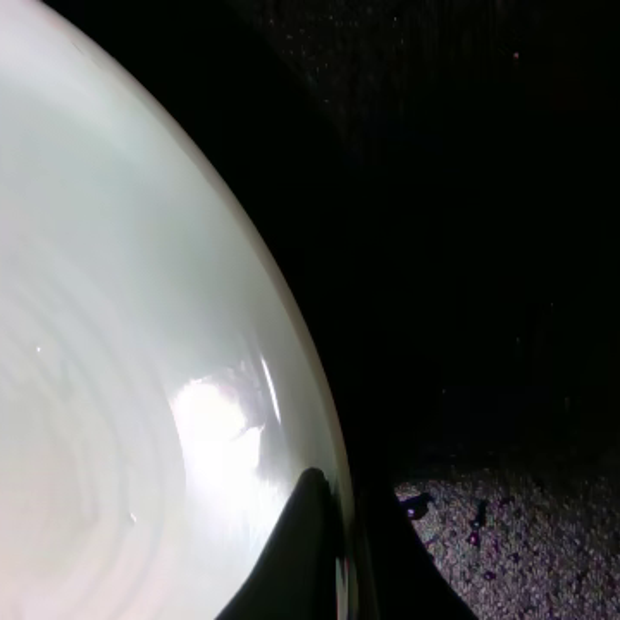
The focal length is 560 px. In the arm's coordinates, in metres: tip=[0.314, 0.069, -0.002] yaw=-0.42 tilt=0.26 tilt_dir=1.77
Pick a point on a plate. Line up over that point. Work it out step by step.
Plate: pixel (7, 328)
Spot straight below the gripper: (335, 480)
Error right in the picture ≈ -0.066 m
Error up in the picture ≈ 0.026 m
Picture right, in the arm's axes = (cos(yaw), sin(yaw)) = (cos(-0.42), sin(-0.42)) = (0.913, -0.408)
Picture up, in the arm's axes = (-sin(yaw), cos(yaw)) = (0.408, 0.913)
Move = error right · picture right + error up · picture up = -0.066 · (0.913, -0.408) + 0.026 · (0.408, 0.913) = (-0.050, 0.051) m
New position = tip + move = (0.314, 0.069) + (-0.050, 0.051) = (0.264, 0.120) m
Length of the move = √((-0.050)² + 0.051²) = 0.071 m
Lined up already (within 0.02 m)? 0.071 ≥ 0.02, so no
